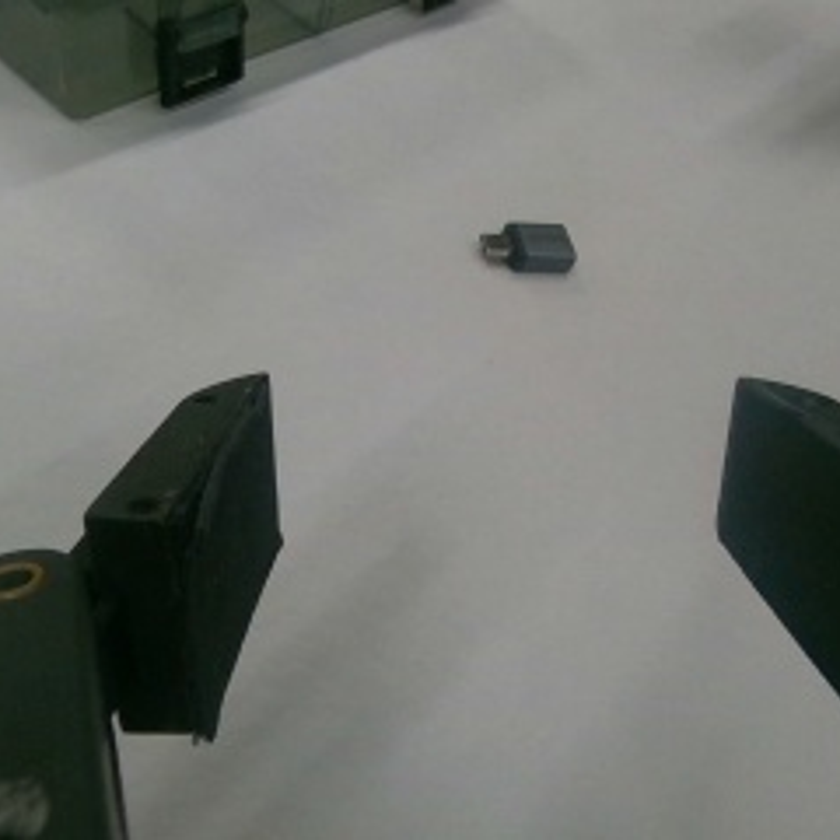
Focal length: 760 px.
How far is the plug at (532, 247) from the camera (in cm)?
21.7
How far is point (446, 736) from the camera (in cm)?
14.3
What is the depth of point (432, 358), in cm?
19.3
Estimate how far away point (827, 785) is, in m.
0.156
